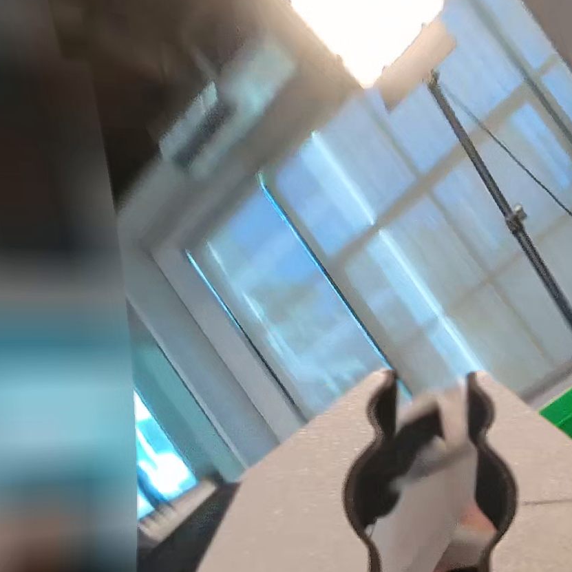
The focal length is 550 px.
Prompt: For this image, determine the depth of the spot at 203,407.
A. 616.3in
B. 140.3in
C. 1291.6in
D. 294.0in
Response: B

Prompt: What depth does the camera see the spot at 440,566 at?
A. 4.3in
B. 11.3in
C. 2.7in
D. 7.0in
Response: D

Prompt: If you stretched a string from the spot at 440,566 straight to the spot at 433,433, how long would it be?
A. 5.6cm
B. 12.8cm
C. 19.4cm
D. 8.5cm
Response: A

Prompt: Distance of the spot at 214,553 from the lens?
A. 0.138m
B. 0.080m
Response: B

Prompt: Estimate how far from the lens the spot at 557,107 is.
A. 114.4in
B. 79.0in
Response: A

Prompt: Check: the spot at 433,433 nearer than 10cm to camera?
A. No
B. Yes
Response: A

